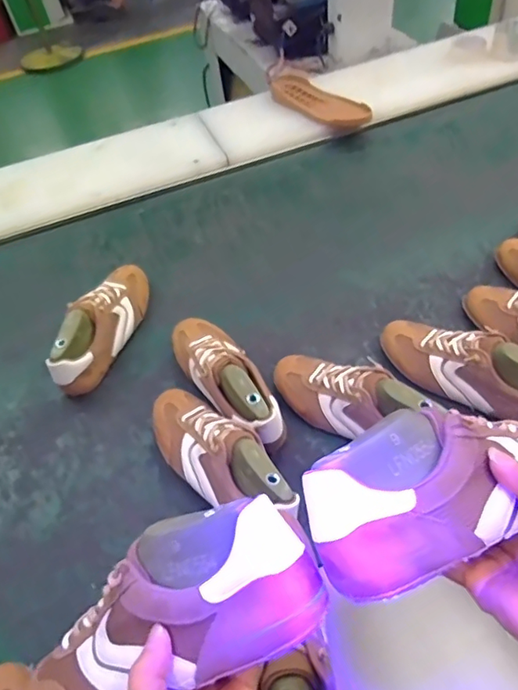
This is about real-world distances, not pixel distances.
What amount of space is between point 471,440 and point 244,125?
109.1 cm

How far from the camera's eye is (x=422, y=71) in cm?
125.5

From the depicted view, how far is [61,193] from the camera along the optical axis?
1153mm

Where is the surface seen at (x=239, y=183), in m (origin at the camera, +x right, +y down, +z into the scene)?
(-0.042, -0.354, 1.135)

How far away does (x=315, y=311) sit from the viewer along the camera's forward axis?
88.0cm

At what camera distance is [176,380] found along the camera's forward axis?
0.816 metres

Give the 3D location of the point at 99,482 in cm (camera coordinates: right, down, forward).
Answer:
(-21.6, 18.6, 70.2)

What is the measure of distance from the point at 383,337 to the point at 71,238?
691 mm

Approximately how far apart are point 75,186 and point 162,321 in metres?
0.479

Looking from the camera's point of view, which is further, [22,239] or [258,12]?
[258,12]

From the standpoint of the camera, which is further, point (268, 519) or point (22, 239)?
point (22, 239)

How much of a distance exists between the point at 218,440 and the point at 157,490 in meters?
0.130

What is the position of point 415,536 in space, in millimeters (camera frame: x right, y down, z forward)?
(93, 113, 306)

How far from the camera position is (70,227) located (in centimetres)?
111.7

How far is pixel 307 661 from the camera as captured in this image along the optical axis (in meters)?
0.436

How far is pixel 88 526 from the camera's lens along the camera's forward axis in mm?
673

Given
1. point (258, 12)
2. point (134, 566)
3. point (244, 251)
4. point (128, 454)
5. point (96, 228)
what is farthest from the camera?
point (258, 12)

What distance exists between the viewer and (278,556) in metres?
0.310

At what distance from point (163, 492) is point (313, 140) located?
0.887m

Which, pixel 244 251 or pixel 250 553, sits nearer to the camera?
pixel 250 553

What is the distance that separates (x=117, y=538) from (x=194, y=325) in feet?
1.098

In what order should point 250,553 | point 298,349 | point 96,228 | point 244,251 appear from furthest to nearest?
point 96,228 > point 244,251 > point 298,349 > point 250,553

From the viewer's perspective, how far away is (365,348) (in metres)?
0.830
